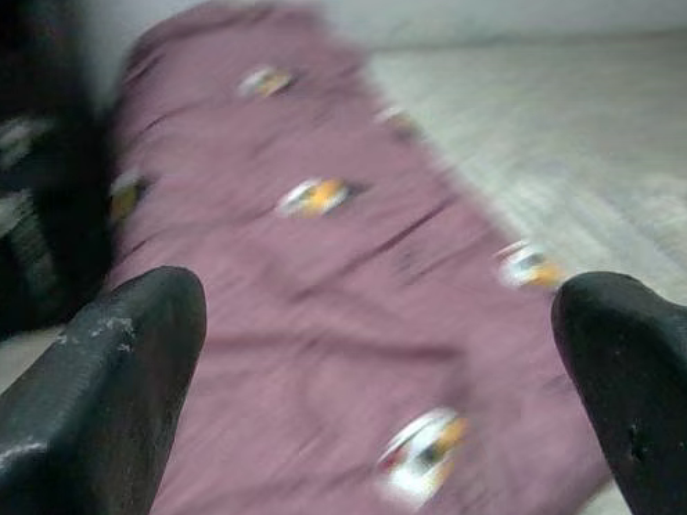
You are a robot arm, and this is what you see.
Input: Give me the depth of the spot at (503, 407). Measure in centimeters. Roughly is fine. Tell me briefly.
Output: It's 44 centimeters away.
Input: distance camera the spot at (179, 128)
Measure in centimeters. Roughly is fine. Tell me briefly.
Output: Close to 95 centimeters.
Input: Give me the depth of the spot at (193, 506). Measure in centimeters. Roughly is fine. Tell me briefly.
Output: Estimated at 42 centimeters.
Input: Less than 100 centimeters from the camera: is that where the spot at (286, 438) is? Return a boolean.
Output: true
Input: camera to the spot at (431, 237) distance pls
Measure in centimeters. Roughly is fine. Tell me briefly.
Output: 71 centimeters.
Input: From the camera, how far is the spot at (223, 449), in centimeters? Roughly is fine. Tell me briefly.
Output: It's about 46 centimeters away.
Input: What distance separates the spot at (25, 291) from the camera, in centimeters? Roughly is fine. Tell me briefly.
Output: About 102 centimeters.
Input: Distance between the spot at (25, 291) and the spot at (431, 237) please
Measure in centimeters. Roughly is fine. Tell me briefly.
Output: ~76 centimeters
